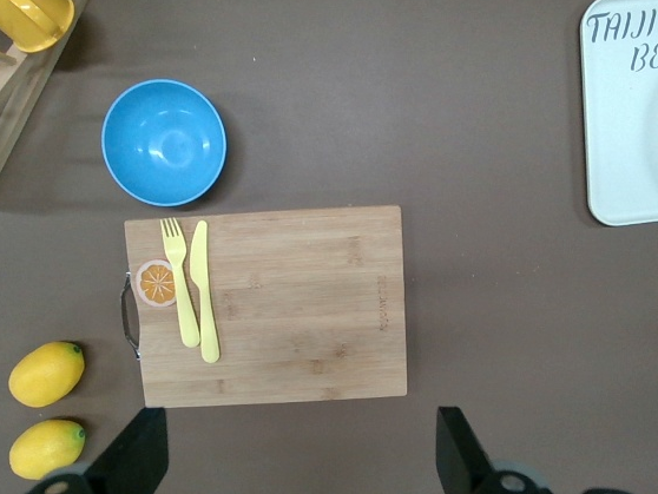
estimated depth of the spot at column 618, row 381: 22.8 inches
camera-to-spot at column 616, row 73 distance: 20.9 inches
the spot at column 76, row 199 camera range: 21.7 inches
camera range to the spot at column 456, row 452: 4.8 inches
the spot at column 18, row 68 z distance from camera: 18.6 inches
the spot at column 593, row 162 range from camera: 21.3 inches
